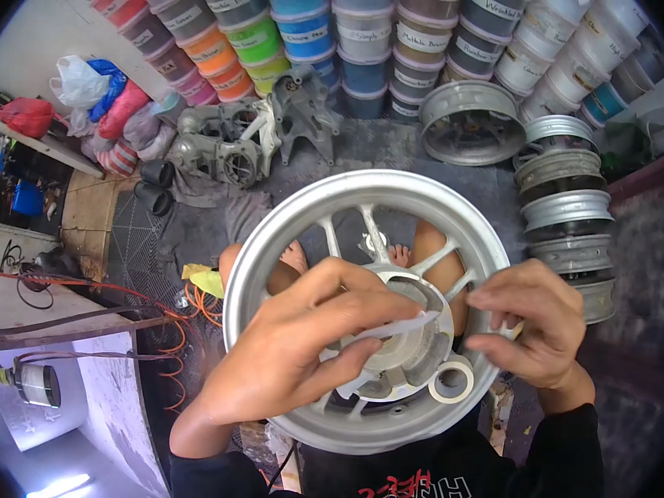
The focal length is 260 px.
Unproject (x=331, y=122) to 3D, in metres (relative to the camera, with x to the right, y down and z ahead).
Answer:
(-0.001, -0.382, 0.704)

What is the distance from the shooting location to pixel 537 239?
0.748 meters

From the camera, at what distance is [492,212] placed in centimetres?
78.1

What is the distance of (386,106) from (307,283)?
36.56 inches

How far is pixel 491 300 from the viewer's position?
126 millimetres

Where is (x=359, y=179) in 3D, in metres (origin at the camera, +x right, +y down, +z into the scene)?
(0.029, -0.073, 0.261)

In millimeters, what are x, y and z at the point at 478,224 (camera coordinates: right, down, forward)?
(170, -28, 260)

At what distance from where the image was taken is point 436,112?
0.622 meters

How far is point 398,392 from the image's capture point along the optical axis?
0.765 ft

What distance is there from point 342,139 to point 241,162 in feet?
1.231

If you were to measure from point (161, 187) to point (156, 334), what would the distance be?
63.4 cm

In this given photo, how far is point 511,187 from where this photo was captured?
0.784m

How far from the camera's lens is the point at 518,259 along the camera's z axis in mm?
731

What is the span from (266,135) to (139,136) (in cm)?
65.5

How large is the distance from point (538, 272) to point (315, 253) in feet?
2.426

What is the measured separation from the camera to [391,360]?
0.270 meters

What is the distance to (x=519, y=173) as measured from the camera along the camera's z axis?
0.641 m
